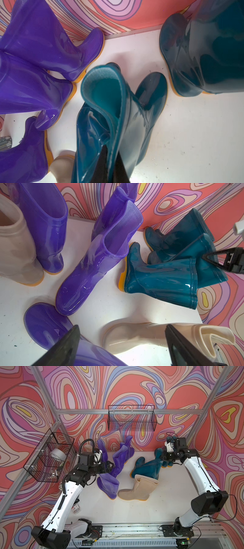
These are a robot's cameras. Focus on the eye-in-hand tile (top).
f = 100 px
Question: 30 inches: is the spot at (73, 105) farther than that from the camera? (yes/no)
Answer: no

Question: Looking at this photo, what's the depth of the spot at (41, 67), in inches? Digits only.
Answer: 11.0

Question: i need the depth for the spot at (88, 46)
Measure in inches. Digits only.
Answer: 15.8

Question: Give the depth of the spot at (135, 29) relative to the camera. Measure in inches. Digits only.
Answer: 17.1

